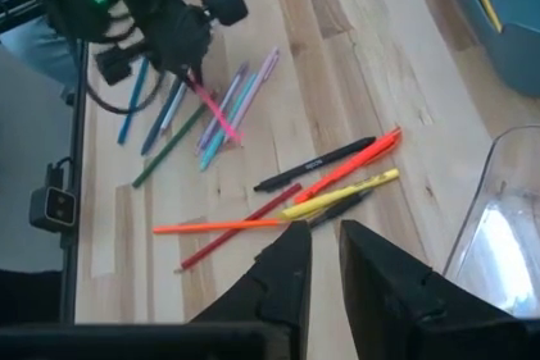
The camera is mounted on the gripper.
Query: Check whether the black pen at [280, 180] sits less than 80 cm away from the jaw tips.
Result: Yes
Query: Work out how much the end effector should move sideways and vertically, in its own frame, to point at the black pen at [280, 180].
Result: 1.5 cm to the left, 12.3 cm down
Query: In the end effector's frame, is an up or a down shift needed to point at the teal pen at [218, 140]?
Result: Down
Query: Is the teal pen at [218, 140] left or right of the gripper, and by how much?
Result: 9.1 cm to the left
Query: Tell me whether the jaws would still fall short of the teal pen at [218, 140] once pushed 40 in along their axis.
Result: No
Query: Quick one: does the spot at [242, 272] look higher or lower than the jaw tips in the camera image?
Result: Lower
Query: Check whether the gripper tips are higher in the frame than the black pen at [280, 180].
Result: No
